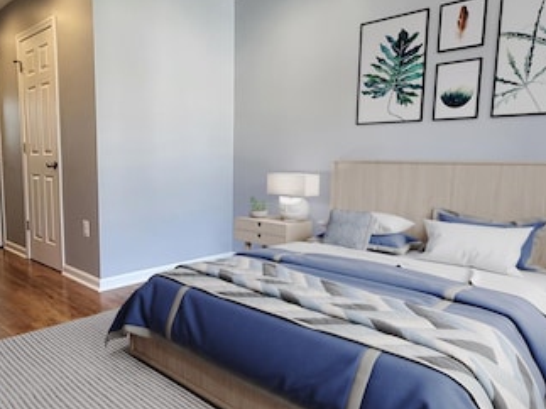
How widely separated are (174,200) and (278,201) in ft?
3.23

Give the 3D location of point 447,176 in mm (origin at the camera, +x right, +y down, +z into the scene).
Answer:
(1172, -182, 3133)

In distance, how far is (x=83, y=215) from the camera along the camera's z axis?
354 centimetres

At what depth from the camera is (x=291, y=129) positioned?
4.01 meters

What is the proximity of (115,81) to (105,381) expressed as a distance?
7.72ft

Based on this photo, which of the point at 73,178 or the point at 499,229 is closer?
the point at 499,229

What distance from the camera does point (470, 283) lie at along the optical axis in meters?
2.16

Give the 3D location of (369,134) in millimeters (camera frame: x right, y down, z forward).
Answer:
(732, -545, 3545)

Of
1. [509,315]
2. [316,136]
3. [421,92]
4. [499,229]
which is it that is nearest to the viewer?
[509,315]

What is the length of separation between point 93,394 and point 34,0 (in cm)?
367

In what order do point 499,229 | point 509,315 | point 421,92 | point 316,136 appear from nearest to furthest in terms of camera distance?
point 509,315 → point 499,229 → point 421,92 → point 316,136

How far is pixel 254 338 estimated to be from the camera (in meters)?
1.64

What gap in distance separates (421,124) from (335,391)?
7.78 feet

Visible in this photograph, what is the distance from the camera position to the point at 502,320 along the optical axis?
1731 mm

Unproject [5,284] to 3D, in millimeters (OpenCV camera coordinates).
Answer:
(-2279, 685, 3443)

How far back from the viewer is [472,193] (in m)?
3.03

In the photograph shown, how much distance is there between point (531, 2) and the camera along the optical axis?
2.80 meters

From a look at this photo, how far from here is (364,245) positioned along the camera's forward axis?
2.85 metres

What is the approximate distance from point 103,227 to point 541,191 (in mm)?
3067

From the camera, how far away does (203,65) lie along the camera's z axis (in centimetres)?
411

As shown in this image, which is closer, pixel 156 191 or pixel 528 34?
pixel 528 34

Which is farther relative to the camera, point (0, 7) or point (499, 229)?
point (0, 7)

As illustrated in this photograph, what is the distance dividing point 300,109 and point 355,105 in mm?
548
